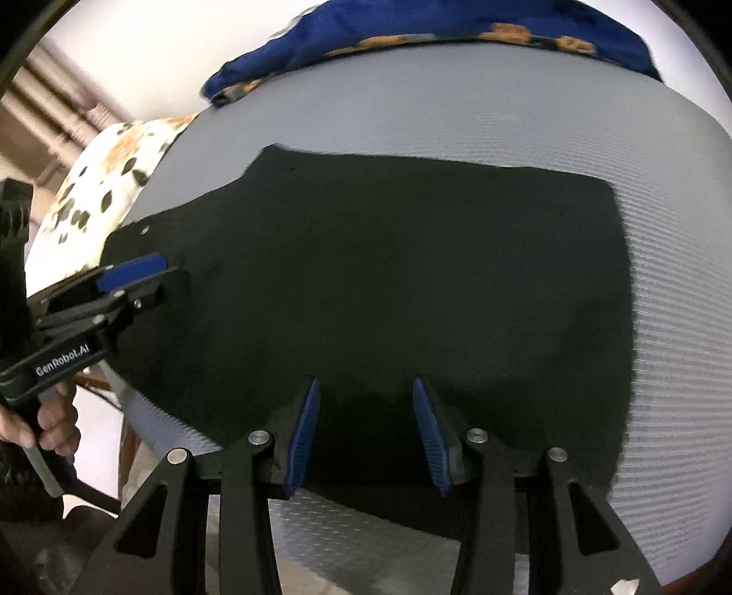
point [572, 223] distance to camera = 0.123 m
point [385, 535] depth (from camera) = 0.104 m
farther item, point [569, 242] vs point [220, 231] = point [220, 231]
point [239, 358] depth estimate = 0.165 m
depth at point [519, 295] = 0.123 m
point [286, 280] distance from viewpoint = 0.174 m
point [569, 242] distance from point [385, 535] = 0.178 m
